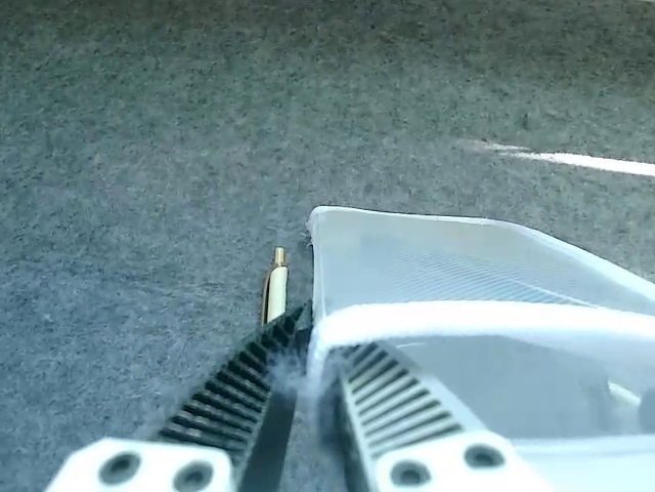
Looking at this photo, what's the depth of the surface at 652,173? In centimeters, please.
Around 31.2cm.
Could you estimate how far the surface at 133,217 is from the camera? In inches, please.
Around 11.6in.
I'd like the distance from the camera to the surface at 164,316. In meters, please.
Around 0.273m.
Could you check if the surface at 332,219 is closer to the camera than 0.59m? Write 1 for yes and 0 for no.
1
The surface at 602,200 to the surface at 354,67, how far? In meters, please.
Around 0.192m.
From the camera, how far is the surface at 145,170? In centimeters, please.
Around 30.7cm.
